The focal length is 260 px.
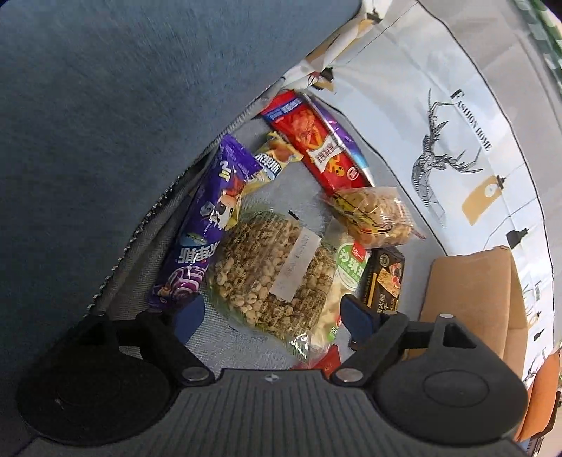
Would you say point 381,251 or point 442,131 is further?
point 442,131

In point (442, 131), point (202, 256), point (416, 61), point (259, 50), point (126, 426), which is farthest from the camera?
point (442, 131)

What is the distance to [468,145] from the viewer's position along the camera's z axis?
0.367m

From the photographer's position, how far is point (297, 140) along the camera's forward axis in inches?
9.87

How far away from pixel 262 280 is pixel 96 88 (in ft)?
0.475

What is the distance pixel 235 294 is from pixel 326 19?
241mm

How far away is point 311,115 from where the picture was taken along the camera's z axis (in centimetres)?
27.0

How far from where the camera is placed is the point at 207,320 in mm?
177

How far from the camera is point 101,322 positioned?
79 millimetres

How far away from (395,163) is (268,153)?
0.242m

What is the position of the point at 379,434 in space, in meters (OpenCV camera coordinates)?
(0.022, 0.040, 0.038)

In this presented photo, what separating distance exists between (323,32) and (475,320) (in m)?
0.360

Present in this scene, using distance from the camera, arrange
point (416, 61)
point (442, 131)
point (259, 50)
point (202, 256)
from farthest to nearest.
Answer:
point (442, 131), point (416, 61), point (202, 256), point (259, 50)

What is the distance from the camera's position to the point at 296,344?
0.543 feet

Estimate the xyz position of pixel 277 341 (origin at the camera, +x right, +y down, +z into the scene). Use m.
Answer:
(0.003, 0.087, 0.201)

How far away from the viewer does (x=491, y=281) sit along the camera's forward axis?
24.3cm

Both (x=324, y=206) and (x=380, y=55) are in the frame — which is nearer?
(x=324, y=206)

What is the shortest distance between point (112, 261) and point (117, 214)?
31mm

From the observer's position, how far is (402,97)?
0.351 m

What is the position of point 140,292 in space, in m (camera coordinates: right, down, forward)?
(-0.087, 0.037, 0.152)

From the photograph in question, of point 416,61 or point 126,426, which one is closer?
point 126,426

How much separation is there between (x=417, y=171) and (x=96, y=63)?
1.523ft

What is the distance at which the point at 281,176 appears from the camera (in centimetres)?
24.2
